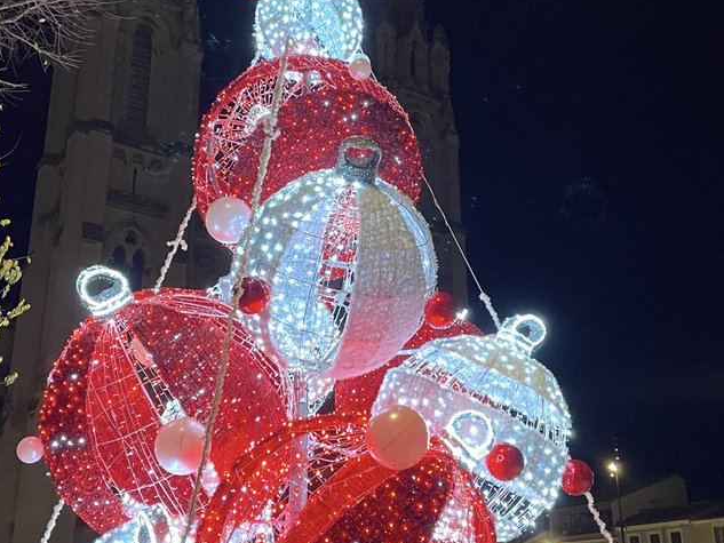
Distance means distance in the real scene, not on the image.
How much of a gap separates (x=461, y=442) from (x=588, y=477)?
104 centimetres

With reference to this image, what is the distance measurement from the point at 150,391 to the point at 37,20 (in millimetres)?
4750

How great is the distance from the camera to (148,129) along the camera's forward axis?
111 feet

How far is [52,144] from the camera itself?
33.2 meters

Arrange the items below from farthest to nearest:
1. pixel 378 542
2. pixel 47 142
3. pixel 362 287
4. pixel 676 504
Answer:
pixel 676 504 → pixel 47 142 → pixel 362 287 → pixel 378 542

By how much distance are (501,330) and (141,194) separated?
1090 inches

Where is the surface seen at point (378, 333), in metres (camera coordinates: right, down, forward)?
(0.10, 0.40, 5.71)

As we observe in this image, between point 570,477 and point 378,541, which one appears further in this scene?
point 570,477

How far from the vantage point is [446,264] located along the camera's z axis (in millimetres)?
41279

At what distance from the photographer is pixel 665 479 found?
180 feet

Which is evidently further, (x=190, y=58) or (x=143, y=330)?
(x=190, y=58)

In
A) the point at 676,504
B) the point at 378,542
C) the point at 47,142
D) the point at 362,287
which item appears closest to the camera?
the point at 378,542

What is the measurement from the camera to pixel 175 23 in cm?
3491

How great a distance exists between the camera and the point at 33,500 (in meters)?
27.2

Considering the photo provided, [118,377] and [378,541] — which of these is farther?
[118,377]

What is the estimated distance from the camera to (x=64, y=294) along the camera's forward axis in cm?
2928

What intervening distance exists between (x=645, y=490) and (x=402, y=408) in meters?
52.9

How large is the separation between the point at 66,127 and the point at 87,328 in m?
28.4

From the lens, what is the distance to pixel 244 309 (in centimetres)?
554

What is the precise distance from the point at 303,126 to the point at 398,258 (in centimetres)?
163

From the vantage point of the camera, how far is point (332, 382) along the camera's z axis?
20.9 feet

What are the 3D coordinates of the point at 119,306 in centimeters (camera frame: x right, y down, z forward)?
(-170, 25, 610)

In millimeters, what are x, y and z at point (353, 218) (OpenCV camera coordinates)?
(-55, -347, 5760)
